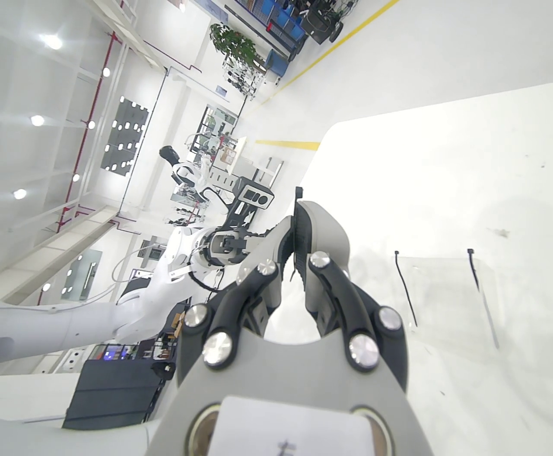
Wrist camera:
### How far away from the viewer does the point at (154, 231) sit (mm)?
5735 mm.

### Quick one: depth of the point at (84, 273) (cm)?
482.6 cm.

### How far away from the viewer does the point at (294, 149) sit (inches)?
107.4 in.

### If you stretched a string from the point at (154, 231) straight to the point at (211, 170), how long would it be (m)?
4.181 m.

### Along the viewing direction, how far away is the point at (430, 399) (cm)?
21.2 cm.

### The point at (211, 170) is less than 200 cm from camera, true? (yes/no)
No.

